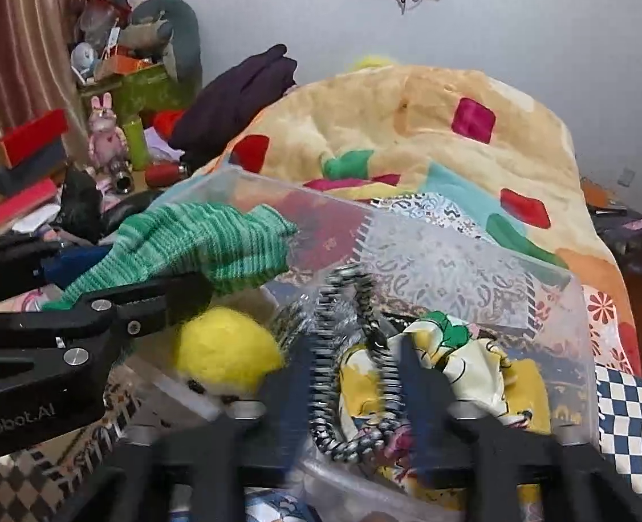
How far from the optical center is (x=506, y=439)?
6.3 cm

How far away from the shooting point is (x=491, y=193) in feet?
1.64

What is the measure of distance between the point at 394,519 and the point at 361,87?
746mm

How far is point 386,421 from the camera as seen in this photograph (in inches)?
3.71

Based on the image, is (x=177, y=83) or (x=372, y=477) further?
(x=177, y=83)

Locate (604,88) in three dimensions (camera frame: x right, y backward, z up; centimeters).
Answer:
(117.4, -99.1, 74.0)

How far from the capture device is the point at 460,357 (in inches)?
4.88

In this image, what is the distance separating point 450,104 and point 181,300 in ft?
2.19

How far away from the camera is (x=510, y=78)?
3.812ft

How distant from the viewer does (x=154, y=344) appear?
12.2 cm

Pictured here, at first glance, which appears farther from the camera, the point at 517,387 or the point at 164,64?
the point at 164,64

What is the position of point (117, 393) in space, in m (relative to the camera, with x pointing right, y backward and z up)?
(-0.126, -0.178, -0.080)

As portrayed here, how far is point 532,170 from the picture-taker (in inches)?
22.13

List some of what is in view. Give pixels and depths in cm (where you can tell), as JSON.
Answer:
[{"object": "yellow floral cloth", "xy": [454, 366]}, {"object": "bin", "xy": [476, 252], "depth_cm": 19.8}, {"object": "yellow fuzzy toy", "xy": [226, 343], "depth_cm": 12.0}, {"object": "black-and-white braided cord", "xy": [357, 372]}]

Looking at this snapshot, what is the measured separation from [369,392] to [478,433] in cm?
4.7

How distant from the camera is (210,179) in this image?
0.763 ft

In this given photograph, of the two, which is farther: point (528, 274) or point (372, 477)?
point (528, 274)

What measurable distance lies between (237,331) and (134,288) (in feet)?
0.13
